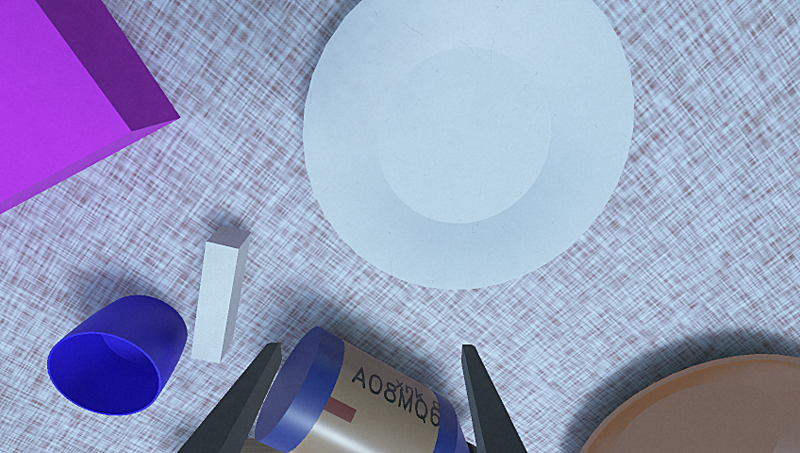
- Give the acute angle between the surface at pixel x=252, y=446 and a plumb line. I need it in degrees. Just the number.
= 0
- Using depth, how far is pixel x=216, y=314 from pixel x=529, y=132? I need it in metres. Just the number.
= 0.186
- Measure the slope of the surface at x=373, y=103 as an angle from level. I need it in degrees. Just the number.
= 27
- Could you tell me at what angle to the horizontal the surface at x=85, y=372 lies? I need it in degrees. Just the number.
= 87
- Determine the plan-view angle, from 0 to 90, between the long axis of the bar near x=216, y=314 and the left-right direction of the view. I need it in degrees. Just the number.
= 73
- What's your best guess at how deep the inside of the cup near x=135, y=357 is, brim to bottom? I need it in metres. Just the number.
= 0.034
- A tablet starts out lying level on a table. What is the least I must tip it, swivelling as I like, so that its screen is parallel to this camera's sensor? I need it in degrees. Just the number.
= 23
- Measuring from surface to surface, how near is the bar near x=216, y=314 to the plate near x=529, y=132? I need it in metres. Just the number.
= 0.045
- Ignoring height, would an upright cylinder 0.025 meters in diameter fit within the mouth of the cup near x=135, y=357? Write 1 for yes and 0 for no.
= 1
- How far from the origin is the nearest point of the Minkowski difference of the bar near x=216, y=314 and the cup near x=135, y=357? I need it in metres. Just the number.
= 0.008
